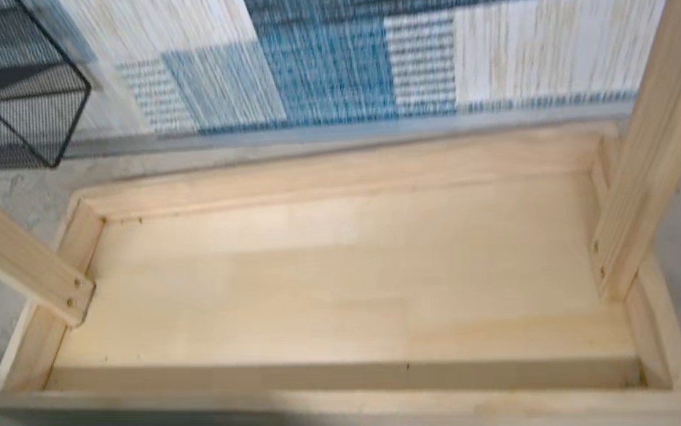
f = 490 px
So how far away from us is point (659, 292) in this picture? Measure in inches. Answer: approximately 14.0 inches
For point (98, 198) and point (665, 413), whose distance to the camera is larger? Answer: point (98, 198)
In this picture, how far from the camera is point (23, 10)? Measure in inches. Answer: approximately 20.9 inches
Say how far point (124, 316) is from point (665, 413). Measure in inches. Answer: approximately 18.8 inches
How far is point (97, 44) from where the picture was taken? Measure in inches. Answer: approximately 23.3 inches
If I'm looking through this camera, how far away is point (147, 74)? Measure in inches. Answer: approximately 24.2 inches
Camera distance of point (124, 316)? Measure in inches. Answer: approximately 20.0 inches
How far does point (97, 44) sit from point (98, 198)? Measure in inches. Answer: approximately 7.0 inches
